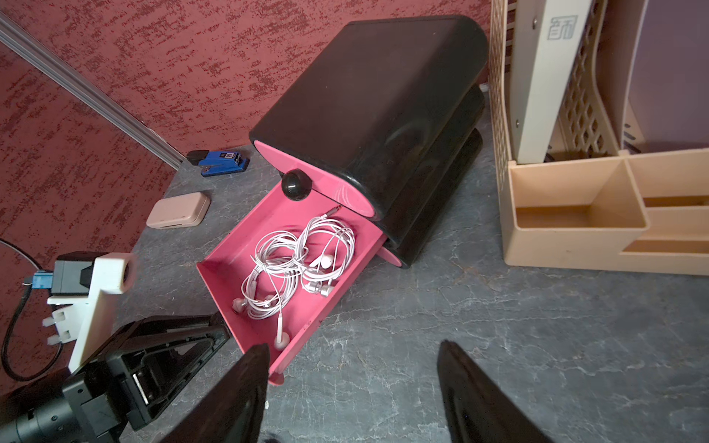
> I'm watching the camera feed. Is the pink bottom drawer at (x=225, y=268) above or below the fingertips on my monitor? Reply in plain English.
In the image, the pink bottom drawer at (x=225, y=268) is above the fingertips.
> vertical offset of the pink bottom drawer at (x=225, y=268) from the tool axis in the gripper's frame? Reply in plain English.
You'd move 5.3 inches down.
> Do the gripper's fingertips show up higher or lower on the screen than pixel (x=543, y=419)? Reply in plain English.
The gripper's fingertips are higher in the shot.
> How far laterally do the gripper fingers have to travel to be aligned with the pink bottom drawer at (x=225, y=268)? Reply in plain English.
7.1 inches left, roughly.
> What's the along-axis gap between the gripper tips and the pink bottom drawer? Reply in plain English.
I'd say 8.8 inches.
